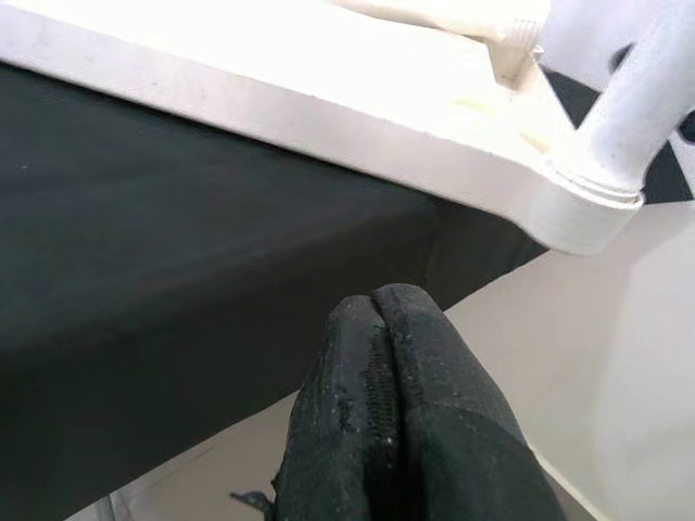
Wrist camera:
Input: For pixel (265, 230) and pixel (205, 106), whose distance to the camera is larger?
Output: pixel (205, 106)
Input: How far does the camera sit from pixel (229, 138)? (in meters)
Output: around 0.287m
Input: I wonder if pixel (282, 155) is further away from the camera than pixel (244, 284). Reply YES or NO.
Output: YES
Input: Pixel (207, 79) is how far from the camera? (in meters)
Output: around 0.275m
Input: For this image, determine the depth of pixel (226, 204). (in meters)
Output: around 0.240m
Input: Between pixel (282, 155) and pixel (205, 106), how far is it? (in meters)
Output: around 0.060m
